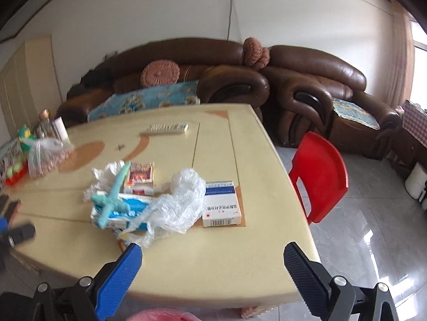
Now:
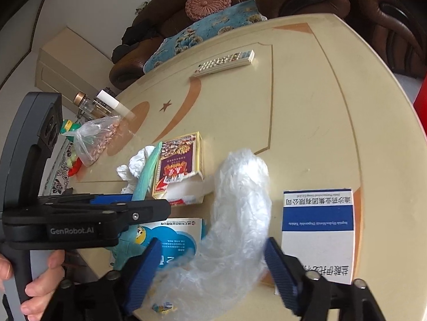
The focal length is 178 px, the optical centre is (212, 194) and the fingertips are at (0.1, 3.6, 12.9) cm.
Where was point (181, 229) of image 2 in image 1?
[144, 200]
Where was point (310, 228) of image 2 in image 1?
[215, 194]
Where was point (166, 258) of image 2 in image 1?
[136, 212]
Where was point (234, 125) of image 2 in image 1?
[172, 163]
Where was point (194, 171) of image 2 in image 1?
[151, 180]
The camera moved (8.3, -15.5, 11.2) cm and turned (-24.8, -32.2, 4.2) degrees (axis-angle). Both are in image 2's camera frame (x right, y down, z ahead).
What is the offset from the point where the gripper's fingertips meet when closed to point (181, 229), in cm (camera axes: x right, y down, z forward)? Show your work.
Same point in image 1: (144, 200)
Lens distortion: small
Without the rotation = (144, 200) rotated by (24.8, 32.2, -4.2) degrees = (245, 120)
Shift in y = 120 - 229 = -109 px
Pixels from centre = 120 - 194 = -74 px
Depth = (focal length · move down - pixels from centre · move ahead) / shift = (178 · (-15.5) - (-74) · 11.2) / (-109) = (-2759 - (-828.8)) / (-109) = -1930.2 / (-109) = 17.7 cm
Right of the camera = (x - centre x) · depth / focal length = (181 - 212) · 17.7 / 178 = -3.1 cm
Down from the camera = (y - centre y) · depth / focal length = (229 - 194) · 17.7 / 178 = 3.5 cm
Offset = (right, down, depth) - fingertips = (-3.1, 3.5, 17.7) - (0.1, 3.6, 12.9) = (-3.2, -0.1, 4.8) cm
Between the fingers? no
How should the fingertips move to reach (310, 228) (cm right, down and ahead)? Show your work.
Same point in image 1: (215, 194)
Lens distortion: large, but it mostly cancels out here
Without the rotation = (215, 194) rotated by (24.8, 32.2, -4.2) degrees = (334, 95)
Shift in y = 95 - 228 = -133 px
Pixels from centre = 95 - 194 = -99 px
Depth = (focal length · move down - pixels from centre · move ahead) / shift = (178 · (-15.5) - (-99) · 11.2) / (-133) = (-2759 - (-1108.8)) / (-133) = -1650.2 / (-133) = 12.4 cm
Right of the camera ≈ 7.8 cm
Down from the camera ≈ 2.7 cm
Offset = (right, down, depth) - fingertips = (7.8, 2.7, 12.4) - (0.1, 3.6, 12.9) = (7.7, -0.9, -0.5) cm
Between the fingers? no
